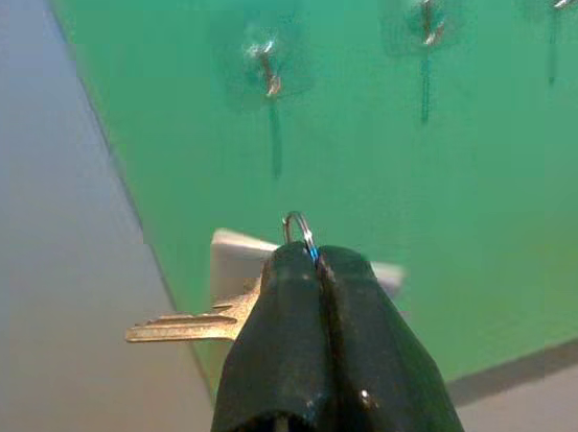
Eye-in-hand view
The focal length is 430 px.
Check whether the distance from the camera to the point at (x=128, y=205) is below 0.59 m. yes
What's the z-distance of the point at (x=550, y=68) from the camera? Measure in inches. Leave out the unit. 11.5
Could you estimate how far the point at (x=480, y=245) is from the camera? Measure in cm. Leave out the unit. 33.9
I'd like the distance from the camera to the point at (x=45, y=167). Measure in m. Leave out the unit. 0.249
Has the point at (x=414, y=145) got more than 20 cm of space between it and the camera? yes
